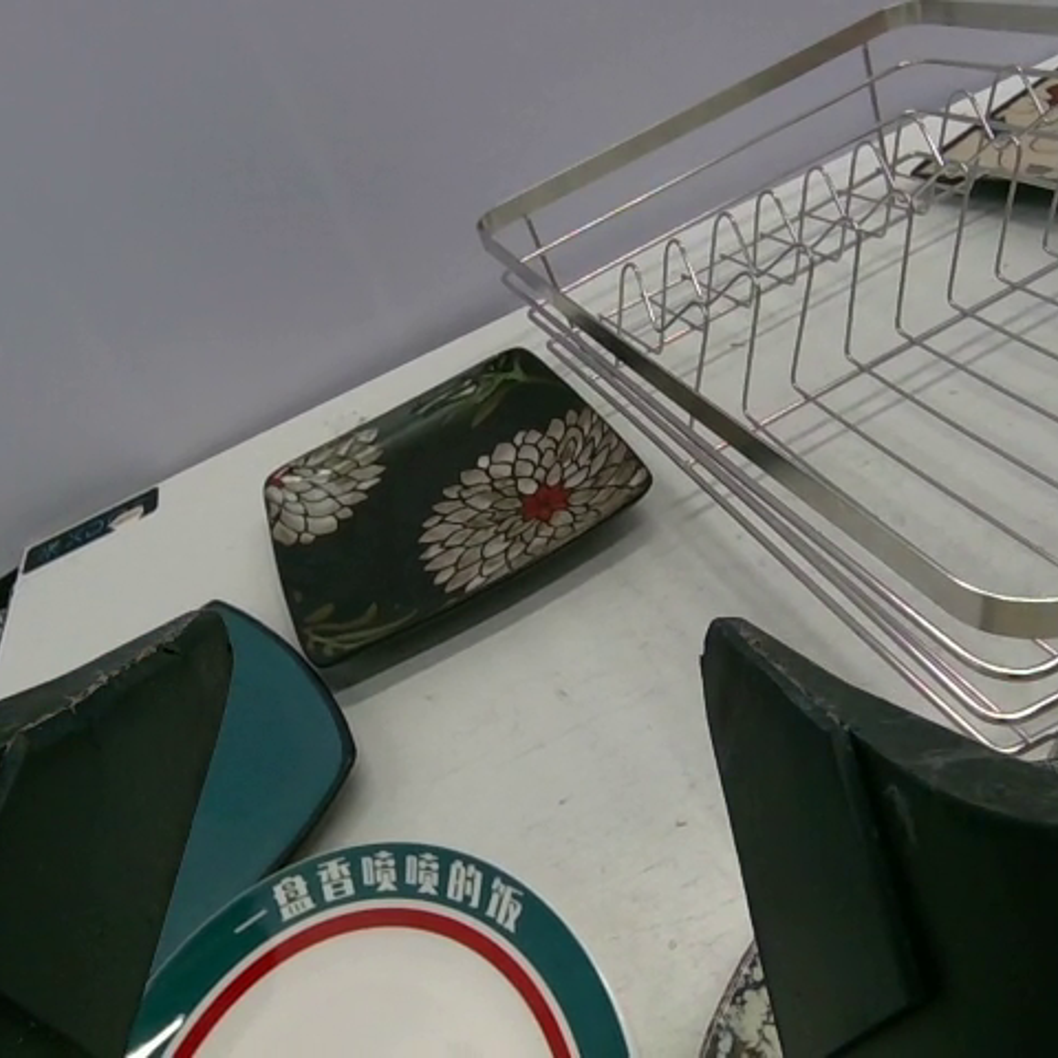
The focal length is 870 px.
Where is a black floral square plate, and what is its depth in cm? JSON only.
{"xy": [448, 494], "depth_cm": 49.8}
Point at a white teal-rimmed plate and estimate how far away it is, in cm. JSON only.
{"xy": [373, 948], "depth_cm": 31.1}
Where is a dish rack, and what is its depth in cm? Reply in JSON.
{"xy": [929, 362], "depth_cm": 45.0}
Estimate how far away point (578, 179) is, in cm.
51.3
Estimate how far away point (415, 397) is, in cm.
55.6
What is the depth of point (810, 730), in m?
0.098
